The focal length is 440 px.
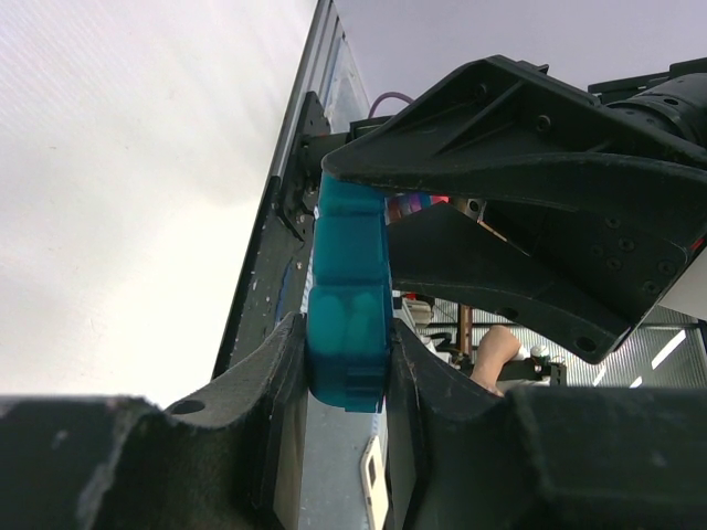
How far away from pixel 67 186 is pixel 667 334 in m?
4.757

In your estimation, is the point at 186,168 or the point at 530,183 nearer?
the point at 530,183

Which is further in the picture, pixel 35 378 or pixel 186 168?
pixel 186 168

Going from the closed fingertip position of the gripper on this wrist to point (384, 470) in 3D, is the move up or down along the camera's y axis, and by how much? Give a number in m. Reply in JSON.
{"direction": "down", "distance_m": 0.366}

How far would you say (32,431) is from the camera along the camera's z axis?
3.3cm

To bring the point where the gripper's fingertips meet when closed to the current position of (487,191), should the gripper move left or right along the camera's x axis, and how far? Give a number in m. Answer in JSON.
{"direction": "right", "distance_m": 0.048}

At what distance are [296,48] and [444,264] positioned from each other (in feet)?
1.529

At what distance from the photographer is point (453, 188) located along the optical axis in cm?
14.6

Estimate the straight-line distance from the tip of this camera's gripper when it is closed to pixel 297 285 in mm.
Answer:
368

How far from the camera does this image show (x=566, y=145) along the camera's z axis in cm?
15.2

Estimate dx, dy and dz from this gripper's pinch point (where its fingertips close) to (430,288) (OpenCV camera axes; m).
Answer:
(0.035, -0.009, 0.031)

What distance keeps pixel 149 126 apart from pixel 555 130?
0.879 ft

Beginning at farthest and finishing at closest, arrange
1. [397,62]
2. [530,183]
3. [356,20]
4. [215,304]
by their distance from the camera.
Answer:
[397,62] > [356,20] > [215,304] > [530,183]

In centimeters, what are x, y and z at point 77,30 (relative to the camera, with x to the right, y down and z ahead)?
(-16.3, -14.0, 25.3)

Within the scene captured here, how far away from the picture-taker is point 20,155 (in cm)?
21.9

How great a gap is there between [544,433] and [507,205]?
0.175m

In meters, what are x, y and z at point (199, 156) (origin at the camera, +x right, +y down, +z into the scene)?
(-0.128, -0.091, 0.356)

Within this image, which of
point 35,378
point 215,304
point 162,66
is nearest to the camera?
point 35,378

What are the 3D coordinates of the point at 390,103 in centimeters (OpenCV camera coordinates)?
(6.9, -31.4, 82.8)

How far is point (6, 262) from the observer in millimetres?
211

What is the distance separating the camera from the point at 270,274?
45.8 cm

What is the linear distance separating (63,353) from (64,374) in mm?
12

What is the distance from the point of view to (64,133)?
24.2cm

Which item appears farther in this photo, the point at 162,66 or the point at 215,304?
the point at 215,304

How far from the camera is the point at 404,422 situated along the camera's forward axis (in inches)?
3.37

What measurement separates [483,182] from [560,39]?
2.277 feet

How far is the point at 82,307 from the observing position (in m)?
0.249
